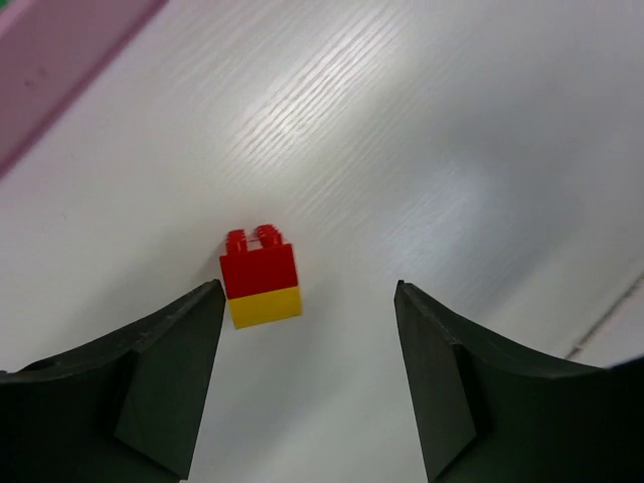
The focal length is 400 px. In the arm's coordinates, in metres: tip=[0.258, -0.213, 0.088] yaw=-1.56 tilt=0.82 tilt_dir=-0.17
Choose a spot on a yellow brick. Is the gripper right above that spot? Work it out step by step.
Yellow brick: pixel (274, 306)
Going straight down, the gripper lands at: (299, 280)
Gap right in the image ~ -0.011 m
Gap up in the image ~ -0.011 m
Image right, in the arm's axes = (cos(yaw), sin(yaw)) = (cos(-1.56), sin(-1.56)) = (0.011, -1.000)
Image up, in the arm's axes = (-sin(yaw), cos(yaw)) = (1.000, 0.011)
Move = gap right * image right + gap up * image up = -0.011 * (0.011, -1.000) + (-0.011) * (1.000, 0.011) = (-0.011, 0.011) m
Target = tip + move = (0.258, -0.213) + (-0.011, 0.011) = (0.247, -0.202) m
Length of the move = sqrt((-0.011)**2 + 0.011**2) = 0.016 m
Lined up (within 0.02 m)? 0.016 < 0.02, so yes
